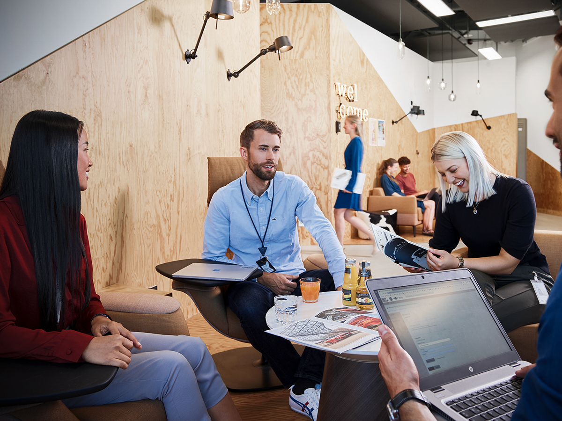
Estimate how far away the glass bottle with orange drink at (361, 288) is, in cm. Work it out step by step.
Opposite edges: (362, 261), (365, 310)
Actual size ≈ 18.8 cm
Apparent size = √((365 − 362)² + (310 − 261)²) = 49 px
Focal length ≈ 440 px
Distance from the camera = focal length × actual size / apparent size = 440 × 18.8 / 49 = 168.8 cm
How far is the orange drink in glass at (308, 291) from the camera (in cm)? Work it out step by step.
Opposite edges: (310, 277), (310, 303)
Actual size ≈ 10.3 cm
Apparent size = 303 − 277 = 26 px
Distance from the camera = focal length × actual size / apparent size = 440 × 10.3 / 26 = 174.3 cm
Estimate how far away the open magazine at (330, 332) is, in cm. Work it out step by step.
Opposite edges: (266, 331), (377, 331)
Actual size ≈ 36.1 cm
Apparent size = 377 − 266 = 111 px
Distance from the camera = focal length × actual size / apparent size = 440 × 36.1 / 111 = 143.1 cm
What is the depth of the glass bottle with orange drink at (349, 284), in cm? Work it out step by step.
Opposite edges: (351, 257), (348, 305)
Actual size ≈ 19.0 cm
Apparent size = √((351 − 348)² + (305 − 257)²) = 48 px
Distance from the camera = focal length × actual size / apparent size = 440 × 19.0 / 48 = 174.2 cm
